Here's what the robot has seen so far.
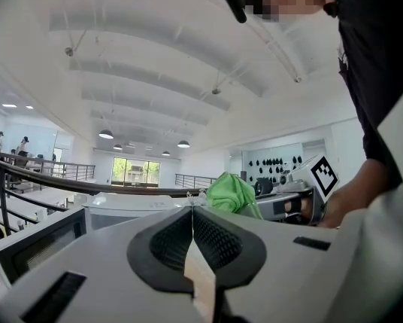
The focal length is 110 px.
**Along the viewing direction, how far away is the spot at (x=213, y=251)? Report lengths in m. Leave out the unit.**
0.08

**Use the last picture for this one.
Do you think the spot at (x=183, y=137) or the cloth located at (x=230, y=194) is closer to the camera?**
cloth located at (x=230, y=194)

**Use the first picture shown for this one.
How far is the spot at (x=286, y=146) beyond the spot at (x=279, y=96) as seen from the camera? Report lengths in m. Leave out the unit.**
1.49

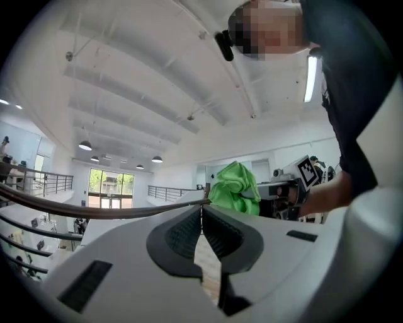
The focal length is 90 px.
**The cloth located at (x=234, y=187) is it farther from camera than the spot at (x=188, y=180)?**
No.

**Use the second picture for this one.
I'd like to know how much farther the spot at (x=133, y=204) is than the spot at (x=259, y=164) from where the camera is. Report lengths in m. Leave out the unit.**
0.66

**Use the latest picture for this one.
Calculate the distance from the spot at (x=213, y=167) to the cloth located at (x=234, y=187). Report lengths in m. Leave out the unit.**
5.90

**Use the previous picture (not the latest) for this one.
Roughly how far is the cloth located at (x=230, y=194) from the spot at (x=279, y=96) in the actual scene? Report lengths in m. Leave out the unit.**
3.83

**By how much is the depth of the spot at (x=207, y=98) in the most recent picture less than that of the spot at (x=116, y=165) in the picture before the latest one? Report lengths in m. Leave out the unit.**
2.85

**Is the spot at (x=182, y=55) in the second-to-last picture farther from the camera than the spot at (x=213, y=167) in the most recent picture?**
No.

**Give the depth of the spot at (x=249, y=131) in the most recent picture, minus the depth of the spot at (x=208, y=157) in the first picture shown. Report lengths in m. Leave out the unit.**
-2.32

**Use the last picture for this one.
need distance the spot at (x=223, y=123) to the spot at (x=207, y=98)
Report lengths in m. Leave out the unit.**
1.32

